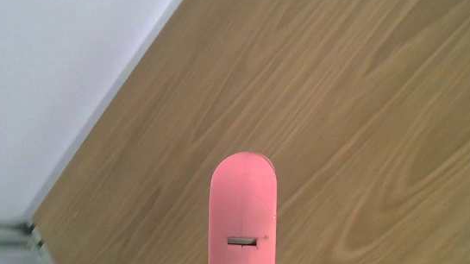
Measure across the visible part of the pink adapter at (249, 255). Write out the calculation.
Physical span: about 1.6 cm
Opposite edges: (209, 254), (274, 256)
Span in the image = sqrt((274 - 209)^2 + (256 - 254)^2) = 65 px
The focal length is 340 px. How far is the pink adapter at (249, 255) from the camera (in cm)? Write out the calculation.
Distance from the camera = focal length * physical span / span in the image = 340 * 1.6 / 65 = 8.4 cm
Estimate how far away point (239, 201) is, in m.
0.083
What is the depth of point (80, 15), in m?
0.324
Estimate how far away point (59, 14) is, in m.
0.312
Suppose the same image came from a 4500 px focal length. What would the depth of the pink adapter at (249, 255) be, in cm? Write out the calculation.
Distance from the camera = focal length * physical span / span in the image = 4500 * 1.6 / 65 = 110.8 cm
